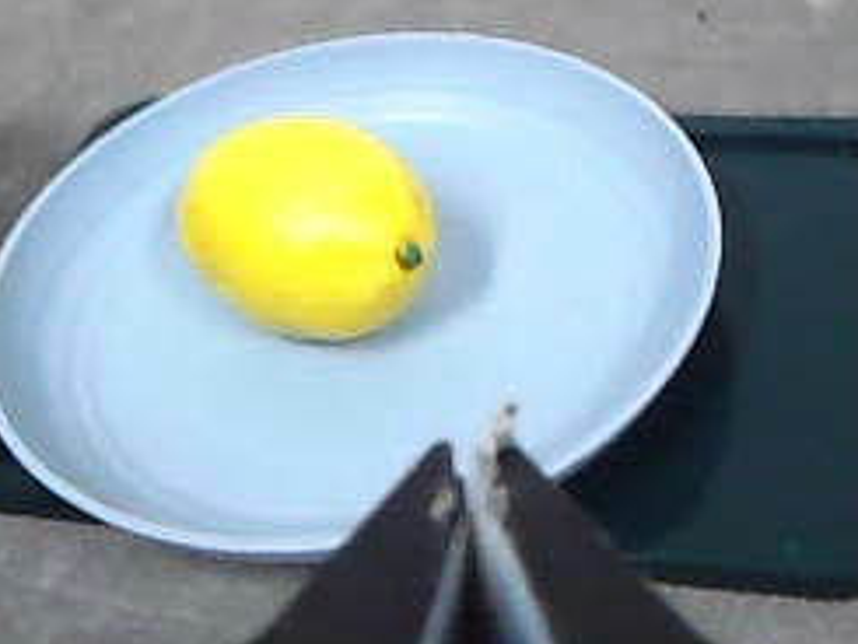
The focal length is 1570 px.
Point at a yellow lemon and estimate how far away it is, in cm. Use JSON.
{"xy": [306, 218], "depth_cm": 38.9}
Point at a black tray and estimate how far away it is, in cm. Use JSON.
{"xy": [779, 467], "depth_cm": 37.5}
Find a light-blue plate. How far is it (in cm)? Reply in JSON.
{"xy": [204, 432], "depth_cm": 40.2}
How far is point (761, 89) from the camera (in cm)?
49.1
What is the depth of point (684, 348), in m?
0.37
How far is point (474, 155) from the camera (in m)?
0.46
